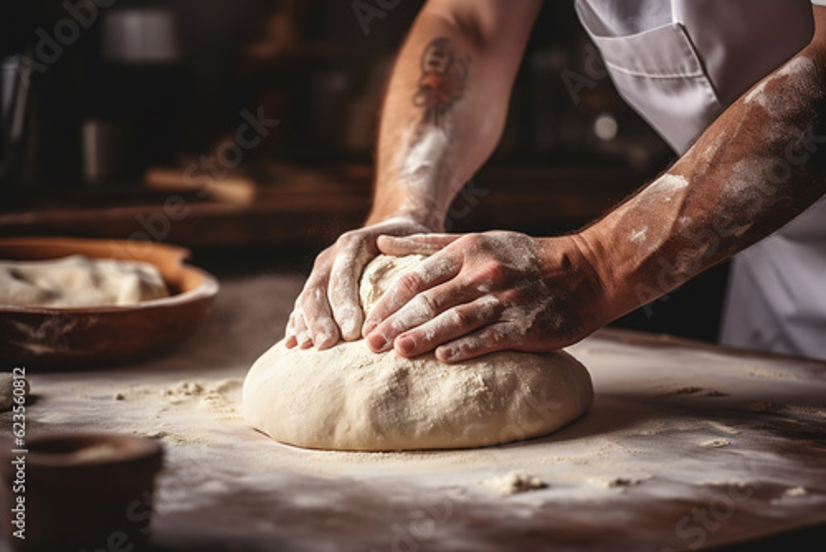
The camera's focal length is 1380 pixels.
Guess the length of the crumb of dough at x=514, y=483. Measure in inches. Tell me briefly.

It comes to about 1.8in.

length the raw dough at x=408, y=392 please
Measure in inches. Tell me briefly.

About 11.3in.

